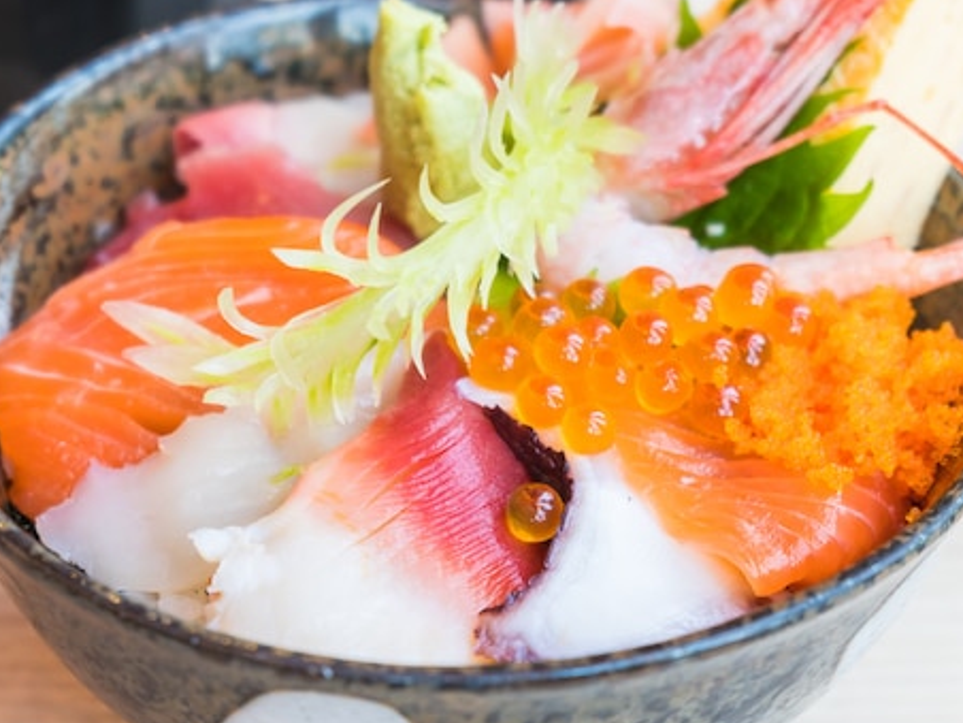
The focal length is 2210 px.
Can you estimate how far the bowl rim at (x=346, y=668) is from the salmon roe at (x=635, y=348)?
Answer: ~0.062m
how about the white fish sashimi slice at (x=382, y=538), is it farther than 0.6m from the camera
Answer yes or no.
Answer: no
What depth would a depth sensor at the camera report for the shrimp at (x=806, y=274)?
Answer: ~0.288m
